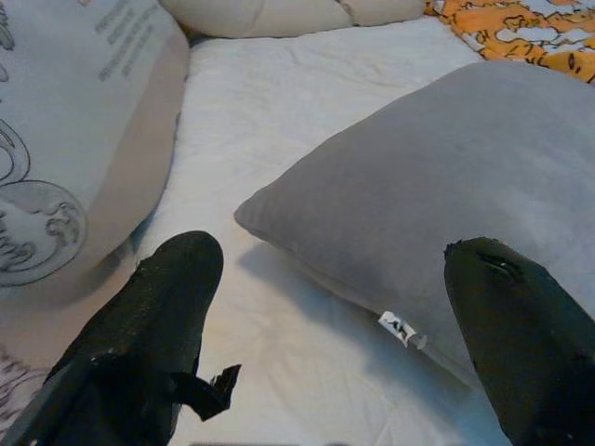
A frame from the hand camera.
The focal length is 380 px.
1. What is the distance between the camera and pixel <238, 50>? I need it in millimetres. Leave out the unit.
854
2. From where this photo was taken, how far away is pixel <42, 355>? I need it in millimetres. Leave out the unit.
258
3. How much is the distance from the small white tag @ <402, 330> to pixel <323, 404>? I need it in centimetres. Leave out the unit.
8.9
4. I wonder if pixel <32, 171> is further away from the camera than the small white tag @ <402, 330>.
Yes
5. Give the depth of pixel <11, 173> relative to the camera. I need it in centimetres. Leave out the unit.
27.5
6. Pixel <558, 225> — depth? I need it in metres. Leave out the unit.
0.239
